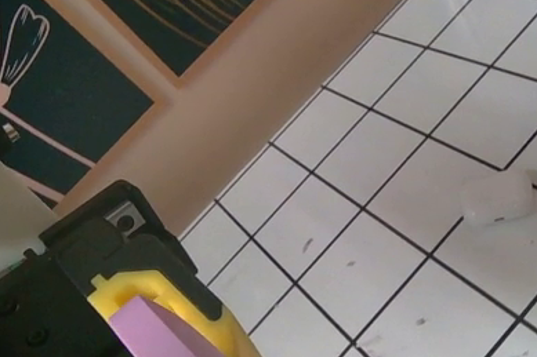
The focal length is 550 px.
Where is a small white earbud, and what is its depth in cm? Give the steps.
Position in the image: (497, 200)
Opposite edges: (463, 207), (533, 189)
Size in the image = √((533 - 463)² + (207 - 189)²) = 72 px
True size ≈ 5.8 cm
Distance = focal length · true size / size in the image = 550 · 5.8 / 72 = 44.3 cm
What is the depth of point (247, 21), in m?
0.702
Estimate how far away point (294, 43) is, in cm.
74.9
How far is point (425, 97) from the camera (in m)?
0.592
